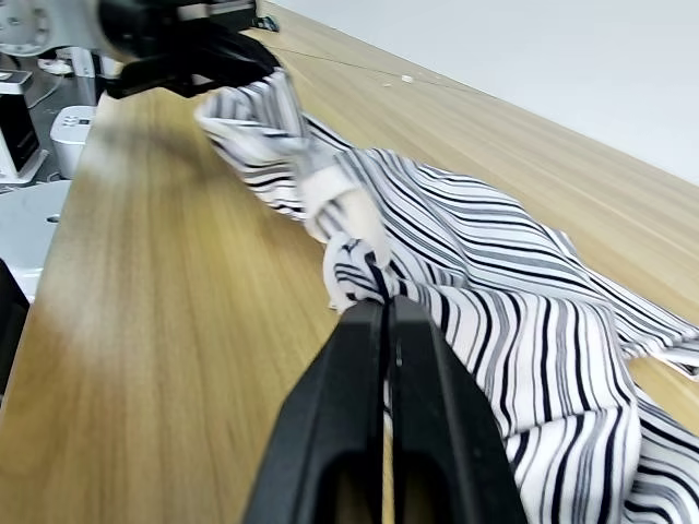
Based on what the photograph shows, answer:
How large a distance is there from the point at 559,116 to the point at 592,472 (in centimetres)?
74.8

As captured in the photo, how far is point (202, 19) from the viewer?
0.241m

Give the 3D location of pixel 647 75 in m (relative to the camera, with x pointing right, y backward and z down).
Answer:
(0.485, -0.540, -0.341)

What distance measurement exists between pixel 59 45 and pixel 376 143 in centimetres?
30.1

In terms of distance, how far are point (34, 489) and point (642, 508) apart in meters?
0.230

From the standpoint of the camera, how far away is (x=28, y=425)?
13.6cm

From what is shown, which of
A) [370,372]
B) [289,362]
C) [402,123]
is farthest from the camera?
[402,123]

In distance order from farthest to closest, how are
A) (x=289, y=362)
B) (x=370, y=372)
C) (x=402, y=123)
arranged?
(x=402, y=123)
(x=289, y=362)
(x=370, y=372)

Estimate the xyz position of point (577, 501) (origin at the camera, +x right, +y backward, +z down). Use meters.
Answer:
(0.082, -0.121, 0.082)

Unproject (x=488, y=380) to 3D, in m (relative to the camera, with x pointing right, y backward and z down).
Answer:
(0.059, -0.148, 0.045)

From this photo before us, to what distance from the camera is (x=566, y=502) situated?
12.1 centimetres

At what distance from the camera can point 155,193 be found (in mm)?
261

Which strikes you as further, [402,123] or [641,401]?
[402,123]

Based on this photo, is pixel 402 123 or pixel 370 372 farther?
pixel 402 123

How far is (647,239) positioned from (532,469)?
35.4cm

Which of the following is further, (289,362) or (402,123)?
(402,123)

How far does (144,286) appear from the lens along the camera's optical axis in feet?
0.644

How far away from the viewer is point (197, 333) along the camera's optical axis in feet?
0.589

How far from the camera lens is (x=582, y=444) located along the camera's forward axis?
0.135 meters

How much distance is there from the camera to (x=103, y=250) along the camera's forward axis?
21.1 centimetres

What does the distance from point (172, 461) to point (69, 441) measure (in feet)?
0.141

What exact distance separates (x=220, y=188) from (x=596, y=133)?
69.8cm

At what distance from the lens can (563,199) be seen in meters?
0.394
